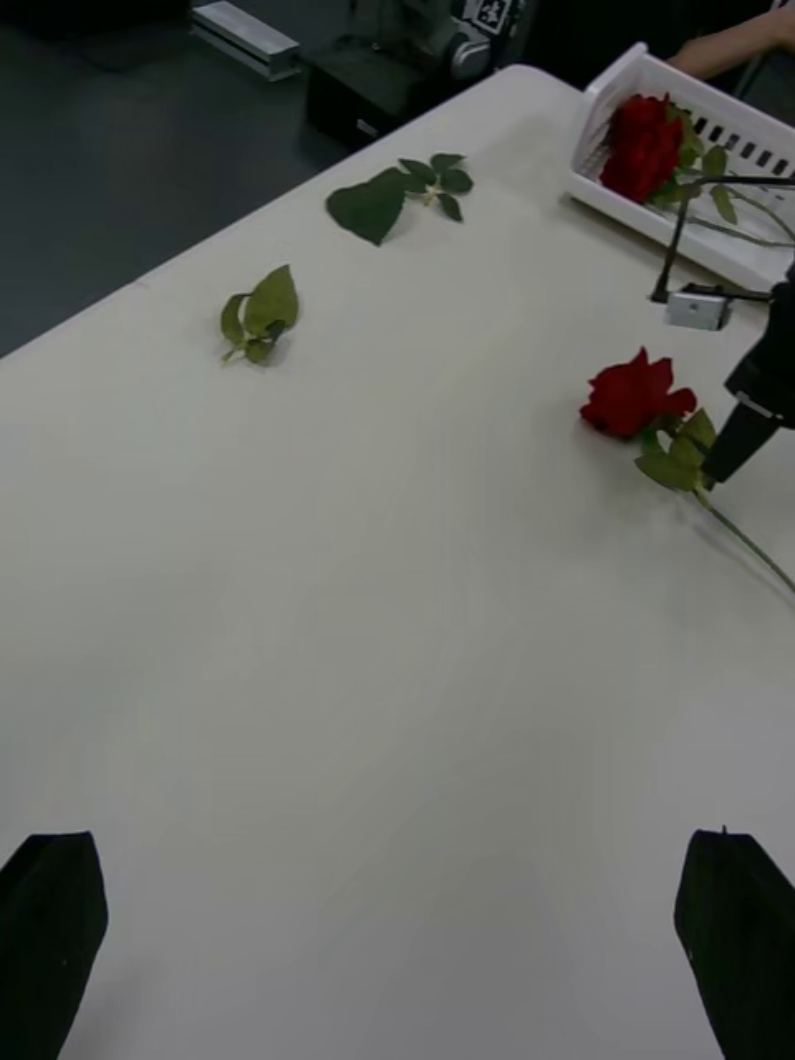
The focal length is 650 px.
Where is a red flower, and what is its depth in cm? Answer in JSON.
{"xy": [636, 395], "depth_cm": 54.3}
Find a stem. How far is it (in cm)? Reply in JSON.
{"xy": [704, 502], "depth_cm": 55.3}
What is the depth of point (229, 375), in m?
0.516
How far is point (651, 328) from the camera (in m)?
0.702
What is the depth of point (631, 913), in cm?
36.6
